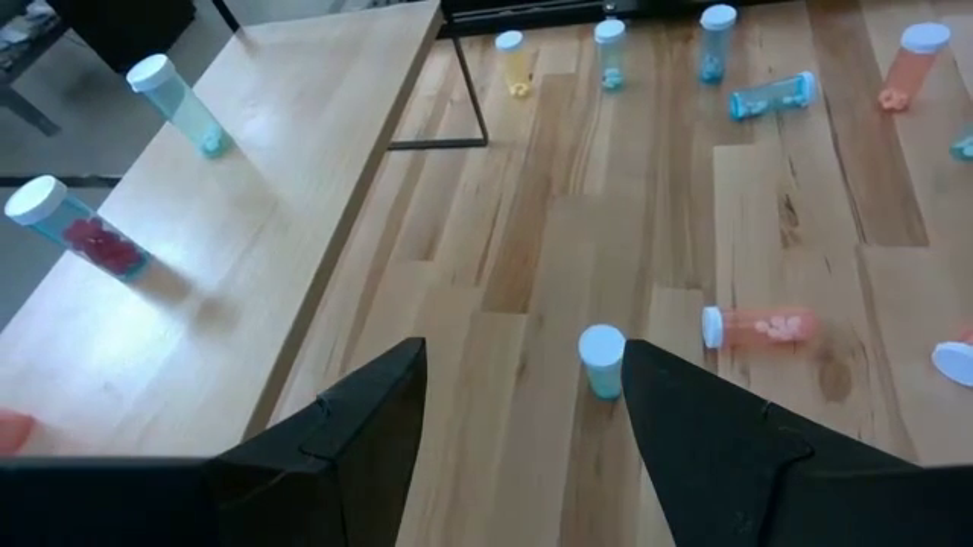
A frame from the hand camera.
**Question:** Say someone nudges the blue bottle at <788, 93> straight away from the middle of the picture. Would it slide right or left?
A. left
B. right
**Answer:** B

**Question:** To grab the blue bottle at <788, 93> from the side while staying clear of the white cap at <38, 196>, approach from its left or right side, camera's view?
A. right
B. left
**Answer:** A

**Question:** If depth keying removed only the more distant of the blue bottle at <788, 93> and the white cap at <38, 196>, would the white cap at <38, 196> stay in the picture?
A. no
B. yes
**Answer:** B

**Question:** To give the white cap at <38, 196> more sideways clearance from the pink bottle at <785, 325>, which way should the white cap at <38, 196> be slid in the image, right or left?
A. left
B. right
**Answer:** A

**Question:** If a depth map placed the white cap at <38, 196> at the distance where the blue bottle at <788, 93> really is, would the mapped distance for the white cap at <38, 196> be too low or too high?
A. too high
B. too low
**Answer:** A

